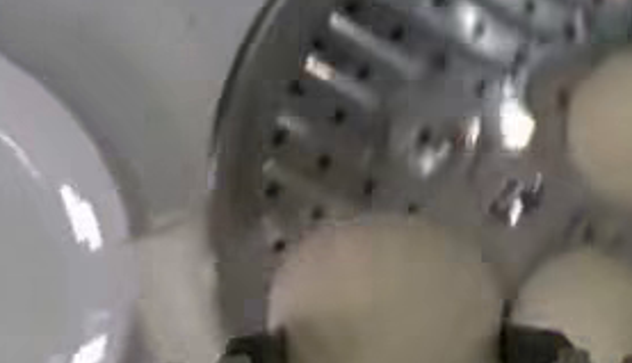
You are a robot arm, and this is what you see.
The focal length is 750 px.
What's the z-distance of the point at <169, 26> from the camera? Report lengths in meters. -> about 0.483 m
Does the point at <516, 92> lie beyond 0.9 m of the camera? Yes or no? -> no
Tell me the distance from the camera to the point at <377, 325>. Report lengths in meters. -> about 0.225 m
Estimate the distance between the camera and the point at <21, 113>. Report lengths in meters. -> about 0.467 m
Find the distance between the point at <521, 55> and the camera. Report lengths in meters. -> about 0.366 m
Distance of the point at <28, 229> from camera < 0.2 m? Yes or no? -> no
